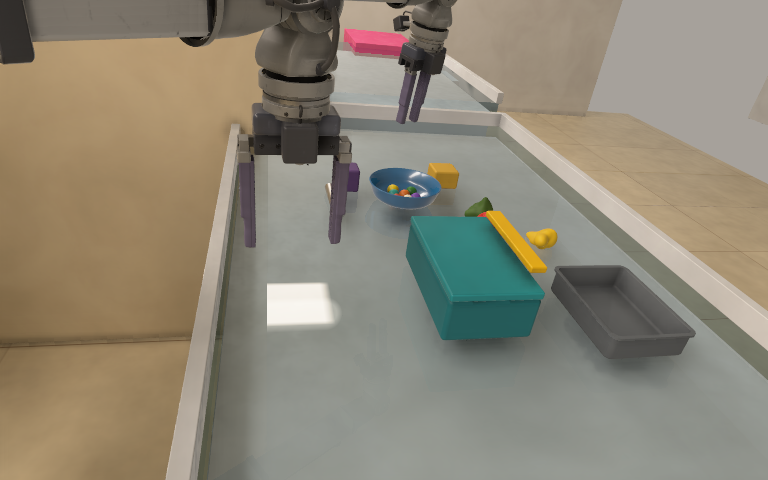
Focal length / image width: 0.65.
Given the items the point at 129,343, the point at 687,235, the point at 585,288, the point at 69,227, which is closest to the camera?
the point at 585,288

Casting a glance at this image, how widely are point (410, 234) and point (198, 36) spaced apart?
67.0 centimetres

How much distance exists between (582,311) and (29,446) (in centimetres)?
149.9

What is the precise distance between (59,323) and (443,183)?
1.38 metres

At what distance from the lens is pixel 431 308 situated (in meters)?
0.86

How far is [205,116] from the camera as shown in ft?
4.81

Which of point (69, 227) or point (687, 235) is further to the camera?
point (687, 235)

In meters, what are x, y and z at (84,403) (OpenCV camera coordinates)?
(-0.917, 0.501, 1.549)

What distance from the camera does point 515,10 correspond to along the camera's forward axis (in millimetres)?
4750

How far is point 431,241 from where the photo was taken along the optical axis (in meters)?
0.91

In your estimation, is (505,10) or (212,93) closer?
(212,93)

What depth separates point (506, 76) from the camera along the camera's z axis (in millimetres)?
5062

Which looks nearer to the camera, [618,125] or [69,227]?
[69,227]

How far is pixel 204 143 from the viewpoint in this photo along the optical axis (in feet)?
4.94

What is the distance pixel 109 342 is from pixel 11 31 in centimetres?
176.2

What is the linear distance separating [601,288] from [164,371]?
1399 mm

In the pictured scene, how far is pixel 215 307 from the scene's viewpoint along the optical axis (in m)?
0.78

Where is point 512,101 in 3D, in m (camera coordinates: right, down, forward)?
(1.324, -1.427, 5.212)

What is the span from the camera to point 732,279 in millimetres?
2710

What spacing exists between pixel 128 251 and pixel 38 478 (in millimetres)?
669

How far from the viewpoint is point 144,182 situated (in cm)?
152.9

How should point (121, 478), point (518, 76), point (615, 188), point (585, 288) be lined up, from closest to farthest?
point (585, 288), point (121, 478), point (615, 188), point (518, 76)

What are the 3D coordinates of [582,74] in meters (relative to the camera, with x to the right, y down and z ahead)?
(2.045, -1.705, 5.210)
